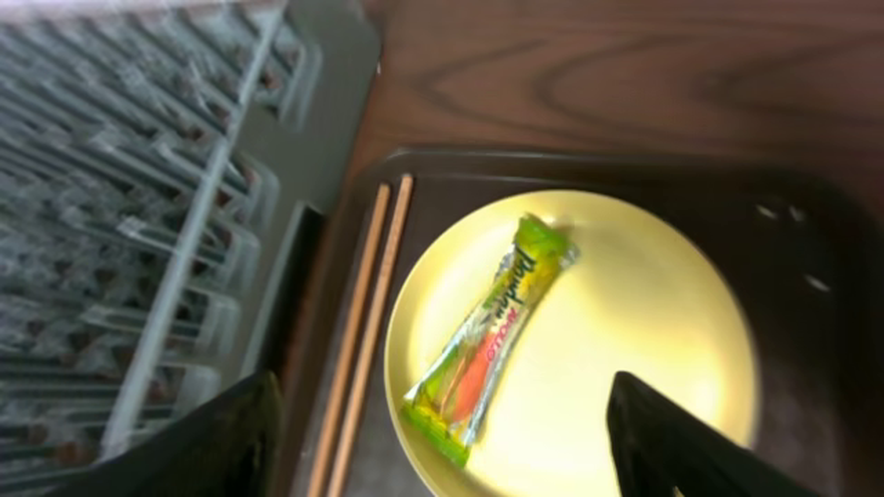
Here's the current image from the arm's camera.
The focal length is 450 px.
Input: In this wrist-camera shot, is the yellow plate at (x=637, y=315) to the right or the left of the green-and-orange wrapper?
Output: right
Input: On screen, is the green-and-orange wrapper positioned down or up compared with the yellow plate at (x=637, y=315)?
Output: down
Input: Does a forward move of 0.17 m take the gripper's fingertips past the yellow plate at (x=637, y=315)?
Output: yes
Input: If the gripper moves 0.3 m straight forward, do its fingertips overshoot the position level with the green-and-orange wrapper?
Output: yes
